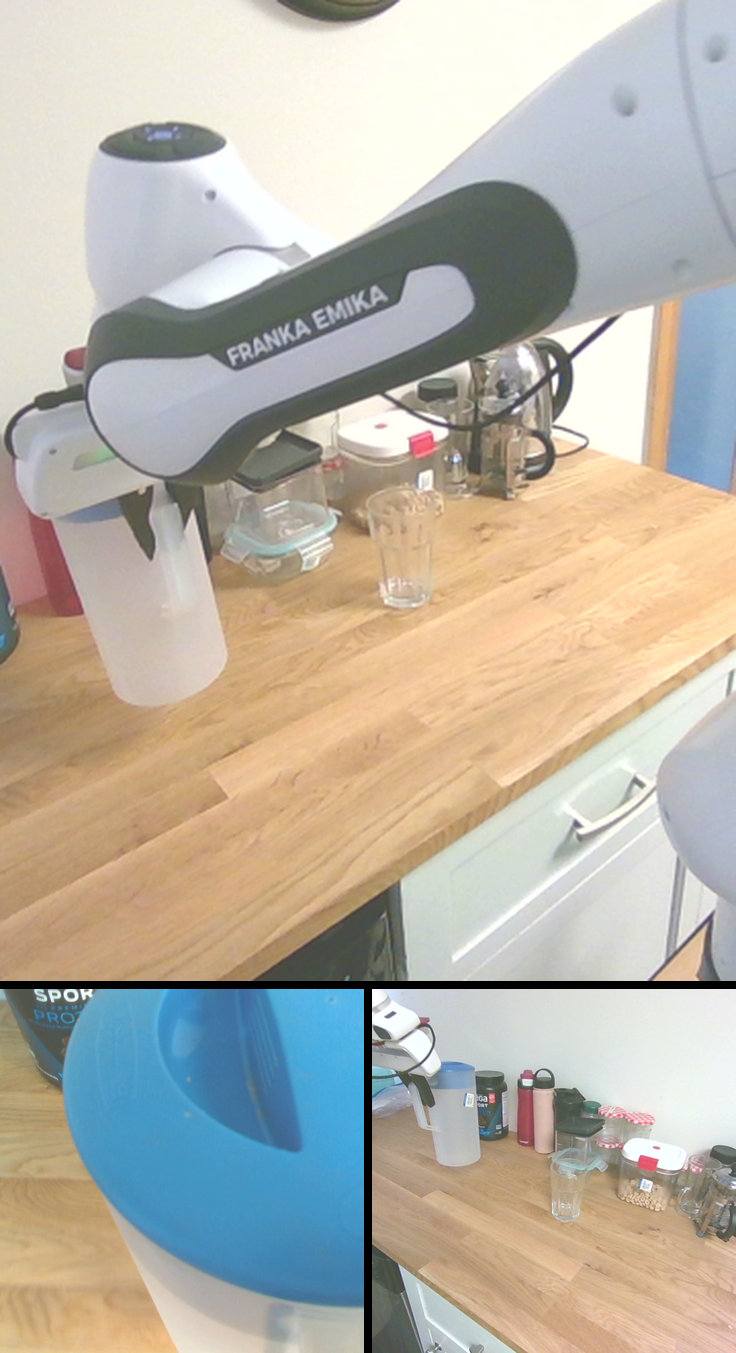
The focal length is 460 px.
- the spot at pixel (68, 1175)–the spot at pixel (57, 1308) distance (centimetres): 12.2
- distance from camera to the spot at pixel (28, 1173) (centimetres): 43.5
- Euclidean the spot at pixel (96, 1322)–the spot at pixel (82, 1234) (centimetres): 7.6
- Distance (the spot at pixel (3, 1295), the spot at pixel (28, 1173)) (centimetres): 11.3
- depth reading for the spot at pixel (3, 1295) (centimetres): 38.2
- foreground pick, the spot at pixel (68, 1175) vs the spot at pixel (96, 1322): spot at pixel (96, 1322)
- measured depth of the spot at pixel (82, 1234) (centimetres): 40.7
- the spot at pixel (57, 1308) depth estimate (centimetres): 37.7
